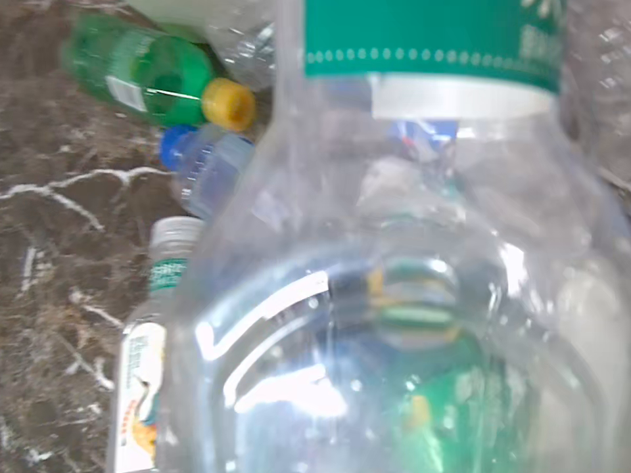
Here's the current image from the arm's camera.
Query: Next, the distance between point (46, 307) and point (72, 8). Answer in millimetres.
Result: roughly 281 mm
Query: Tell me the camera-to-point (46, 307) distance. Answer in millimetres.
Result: roughly 434 mm
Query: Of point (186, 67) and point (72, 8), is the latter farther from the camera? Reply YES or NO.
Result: YES
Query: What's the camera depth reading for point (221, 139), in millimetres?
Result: roughly 291 mm
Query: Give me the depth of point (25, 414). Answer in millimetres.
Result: roughly 419 mm
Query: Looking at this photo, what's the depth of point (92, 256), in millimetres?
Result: roughly 418 mm
